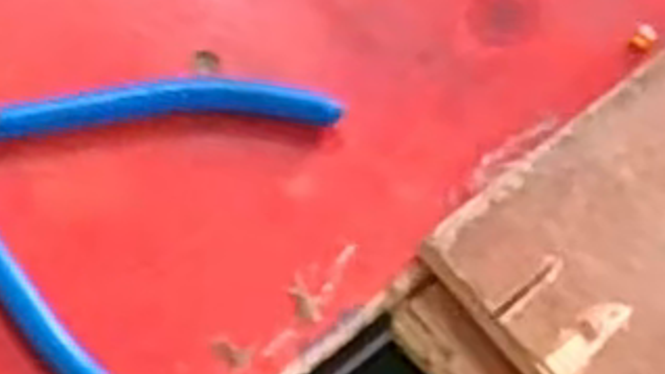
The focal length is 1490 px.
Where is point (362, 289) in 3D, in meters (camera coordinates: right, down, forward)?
(0.009, 0.031, 0.449)

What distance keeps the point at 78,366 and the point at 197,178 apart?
0.230ft

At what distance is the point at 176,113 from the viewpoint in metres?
0.46

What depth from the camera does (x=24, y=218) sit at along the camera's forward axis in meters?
0.43

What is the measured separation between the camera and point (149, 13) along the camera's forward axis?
477mm

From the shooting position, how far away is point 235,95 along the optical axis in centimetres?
46.2

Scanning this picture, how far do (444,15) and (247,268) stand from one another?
108mm

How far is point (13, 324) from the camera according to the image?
0.43 m

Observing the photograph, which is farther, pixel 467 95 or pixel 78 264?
pixel 467 95

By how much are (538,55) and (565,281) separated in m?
0.08

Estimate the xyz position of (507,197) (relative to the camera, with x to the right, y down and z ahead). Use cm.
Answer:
(5.2, 0.3, 44.8)

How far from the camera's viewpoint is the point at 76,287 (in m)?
0.43

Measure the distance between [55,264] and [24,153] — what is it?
0.122ft

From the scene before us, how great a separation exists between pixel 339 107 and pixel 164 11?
0.07m

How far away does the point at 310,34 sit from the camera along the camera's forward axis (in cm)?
48.0

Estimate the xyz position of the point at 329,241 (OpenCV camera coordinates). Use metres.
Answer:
(-0.001, 0.017, 0.455)

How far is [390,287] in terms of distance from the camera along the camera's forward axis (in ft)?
1.48

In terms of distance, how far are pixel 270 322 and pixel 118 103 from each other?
82mm

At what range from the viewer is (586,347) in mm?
435
